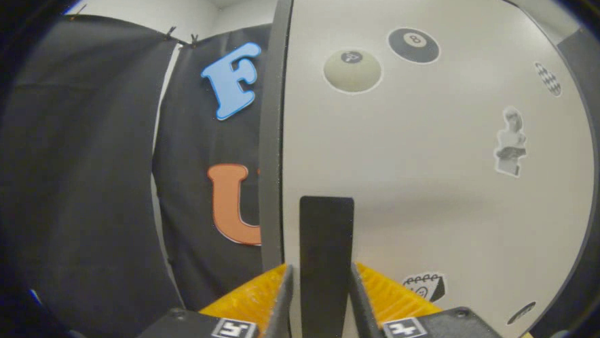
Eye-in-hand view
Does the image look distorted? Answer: Yes, it has a curved, fisheye-like distortion with dark corners.
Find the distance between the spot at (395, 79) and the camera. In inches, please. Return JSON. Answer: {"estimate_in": 6}
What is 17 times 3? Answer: 51
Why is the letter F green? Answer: The letter F is actually light blue, not green.
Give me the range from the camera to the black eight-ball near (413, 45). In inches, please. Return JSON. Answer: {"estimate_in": 6}
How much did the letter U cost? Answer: Can't tell from the photo.
